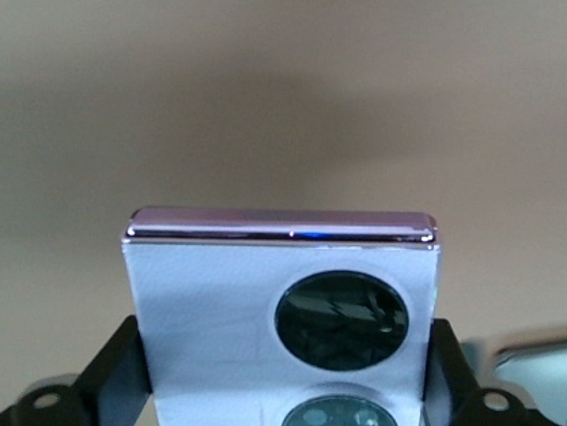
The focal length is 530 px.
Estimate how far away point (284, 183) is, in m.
0.30
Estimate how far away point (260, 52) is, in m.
0.26
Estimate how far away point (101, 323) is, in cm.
33.9
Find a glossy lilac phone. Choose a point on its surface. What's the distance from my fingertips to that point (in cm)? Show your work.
Where the fingertips would meet: pixel (288, 335), depth ≈ 16.4 cm
Glossy lilac phone: pixel (282, 328), depth ≈ 13.2 cm
Forward = object depth − fingertip depth = 13.2 − 16.4 = -3.2 cm
Right of the fingertips ≈ 0.1 cm
Down from the fingertips ≈ -1.4 cm
Total distance = √(forward² + right² + down²) = √((-3.2)² + 0.1² + (-1.4)²) = 3.5 cm
